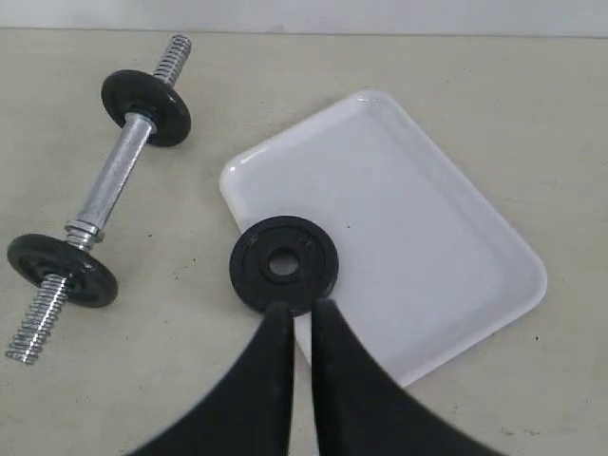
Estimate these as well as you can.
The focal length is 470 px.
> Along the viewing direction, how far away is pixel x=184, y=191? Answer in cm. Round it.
48 cm from the camera.
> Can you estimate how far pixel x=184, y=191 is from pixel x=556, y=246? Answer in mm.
Around 342 mm, point to point.
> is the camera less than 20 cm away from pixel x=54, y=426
No.
